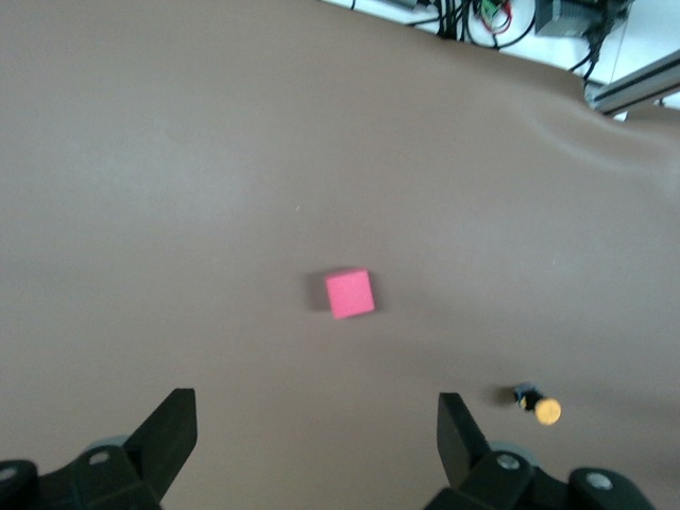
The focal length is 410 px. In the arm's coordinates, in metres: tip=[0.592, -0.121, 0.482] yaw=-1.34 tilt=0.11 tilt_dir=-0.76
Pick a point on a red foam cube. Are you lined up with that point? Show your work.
Red foam cube: pixel (351, 294)
Spot straight below the gripper: (308, 292)
Offset right in the image ≈ 0.061 m
Offset up in the image ≈ 0.000 m
Image right, in the arm's axes = (cos(yaw), sin(yaw)) = (cos(-1.34), sin(-1.34)) = (0.229, -0.973)
Image up, in the arm's axes = (-sin(yaw), cos(yaw)) = (0.973, 0.229)
Move = offset right * image right + offset up * image up = 0.061 * (0.229, -0.973) + 0.000 * (0.973, 0.229) = (0.014, -0.059) m
New position = tip + move = (0.592, -0.121) + (0.014, -0.059) = (0.606, -0.180) m
Distance to move = sqrt(0.014^2 + (-0.059)^2) = 0.061 m
Lined up (within 0.02 m)? 0.061 >= 0.02, so no
